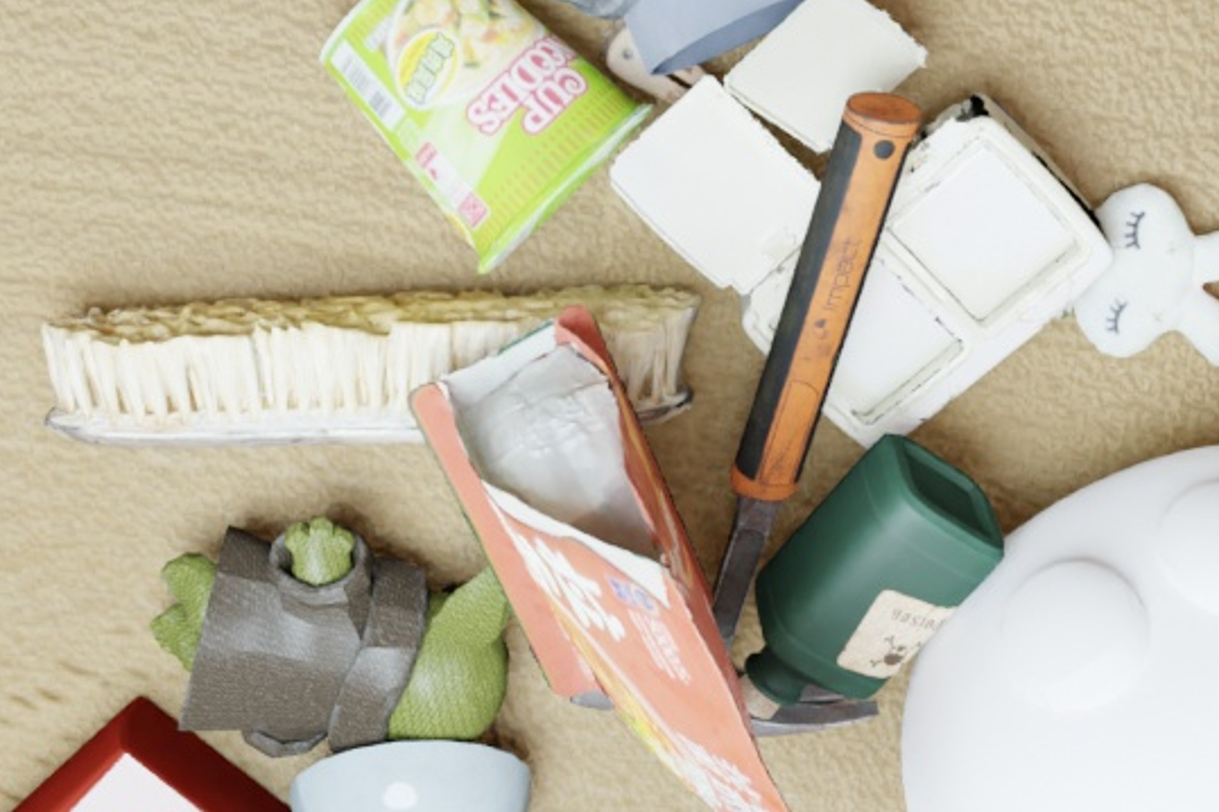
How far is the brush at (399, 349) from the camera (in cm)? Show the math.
Opposite edges: (48, 374), (685, 358)
Physical span across the line of sight: about 26.7 cm
Span in pixels = sqrt((685 - 48)^2 + (374 - 358)^2) = 637 px
Focal length: about 2080 px
Depth = focal length * physical span / span in pixels = 2080 * 26.7 / 637 = 87.2 cm
